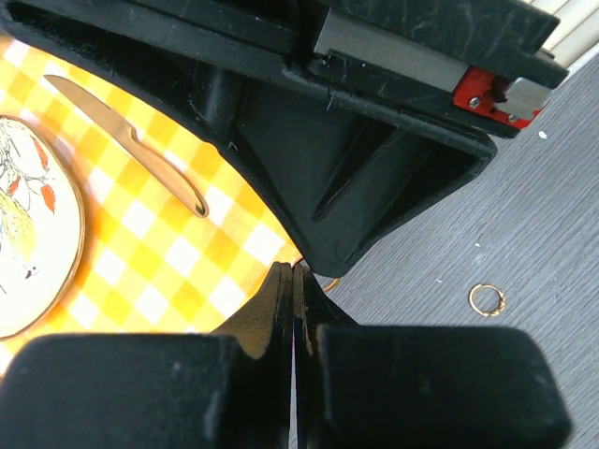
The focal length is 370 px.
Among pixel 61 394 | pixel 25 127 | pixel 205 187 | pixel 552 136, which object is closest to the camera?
pixel 61 394

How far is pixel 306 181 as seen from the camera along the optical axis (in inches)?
4.04

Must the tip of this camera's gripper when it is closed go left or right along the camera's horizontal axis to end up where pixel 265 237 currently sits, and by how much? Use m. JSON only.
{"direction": "left", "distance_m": 0.023}

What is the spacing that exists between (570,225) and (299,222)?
0.204m

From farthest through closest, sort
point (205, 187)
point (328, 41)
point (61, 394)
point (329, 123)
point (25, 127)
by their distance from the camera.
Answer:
1. point (25, 127)
2. point (205, 187)
3. point (329, 123)
4. point (328, 41)
5. point (61, 394)

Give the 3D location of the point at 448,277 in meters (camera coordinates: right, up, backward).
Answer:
(0.100, -0.034, -0.247)

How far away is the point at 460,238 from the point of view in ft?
0.803

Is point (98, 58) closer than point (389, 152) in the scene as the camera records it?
Yes

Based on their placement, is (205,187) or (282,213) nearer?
(282,213)

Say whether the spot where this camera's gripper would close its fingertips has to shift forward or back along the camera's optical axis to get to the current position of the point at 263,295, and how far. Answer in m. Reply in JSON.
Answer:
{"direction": "back", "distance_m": 0.044}

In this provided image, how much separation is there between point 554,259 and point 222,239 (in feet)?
0.750

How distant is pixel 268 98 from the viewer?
84 millimetres

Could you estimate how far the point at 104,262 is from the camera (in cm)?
31.6

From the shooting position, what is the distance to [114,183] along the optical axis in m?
0.315

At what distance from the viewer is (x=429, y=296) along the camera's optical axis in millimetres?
250

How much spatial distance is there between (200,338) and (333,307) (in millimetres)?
66

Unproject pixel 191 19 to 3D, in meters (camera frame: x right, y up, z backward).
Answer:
(-0.018, 0.033, -0.059)

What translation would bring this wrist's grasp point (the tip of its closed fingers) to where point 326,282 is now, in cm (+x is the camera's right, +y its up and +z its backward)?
(2.2, -2.3, -12.0)

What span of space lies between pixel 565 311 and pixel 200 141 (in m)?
0.282

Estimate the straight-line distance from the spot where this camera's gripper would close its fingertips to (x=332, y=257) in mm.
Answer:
27

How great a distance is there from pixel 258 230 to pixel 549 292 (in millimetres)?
198

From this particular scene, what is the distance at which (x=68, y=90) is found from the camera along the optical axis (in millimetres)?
331

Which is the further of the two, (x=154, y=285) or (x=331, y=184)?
(x=154, y=285)

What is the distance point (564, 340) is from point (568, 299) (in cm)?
2.5

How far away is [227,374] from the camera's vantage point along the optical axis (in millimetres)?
33

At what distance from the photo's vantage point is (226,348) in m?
0.034

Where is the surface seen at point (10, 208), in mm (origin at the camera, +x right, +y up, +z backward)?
(-270, 17, -339)
